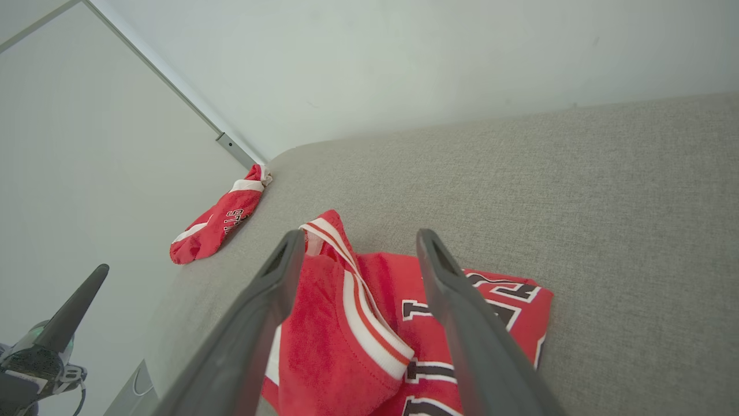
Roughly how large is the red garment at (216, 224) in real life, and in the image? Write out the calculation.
True size ≈ 23.9 cm
Edges: (176, 263), (269, 175)
Size in pixels = √((269 - 176)² + (263 - 175)²) = 128 px
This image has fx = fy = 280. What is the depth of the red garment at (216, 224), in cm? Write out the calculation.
Distance = focal length · true size / size in pixels = 280 · 23.9 / 128 = 52.3 cm
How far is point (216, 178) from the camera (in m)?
1.021
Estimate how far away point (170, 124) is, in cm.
90.7
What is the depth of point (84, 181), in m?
0.785
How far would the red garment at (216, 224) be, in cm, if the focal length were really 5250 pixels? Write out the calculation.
Distance = focal length · true size / size in pixels = 5250 · 23.9 / 128 = 980.3 cm
